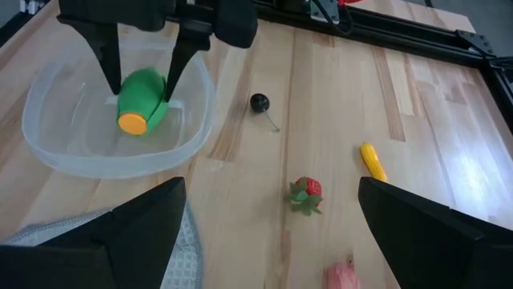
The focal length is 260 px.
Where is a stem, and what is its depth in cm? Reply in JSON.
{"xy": [268, 118], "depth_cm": 33.4}
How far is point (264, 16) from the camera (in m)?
0.44
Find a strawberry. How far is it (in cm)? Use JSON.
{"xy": [304, 195], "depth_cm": 25.7}
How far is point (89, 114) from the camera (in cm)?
29.1
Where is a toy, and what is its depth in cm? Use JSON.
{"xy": [143, 98], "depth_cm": 25.6}
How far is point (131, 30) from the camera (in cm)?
38.0
